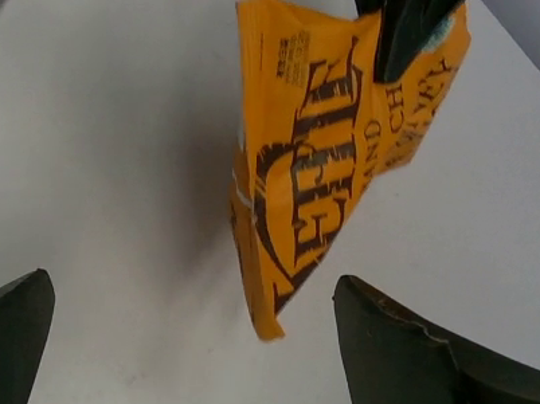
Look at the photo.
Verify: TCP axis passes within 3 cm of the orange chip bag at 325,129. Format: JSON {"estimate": false}
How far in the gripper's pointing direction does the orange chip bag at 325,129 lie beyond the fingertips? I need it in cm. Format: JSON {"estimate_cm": 10.7}
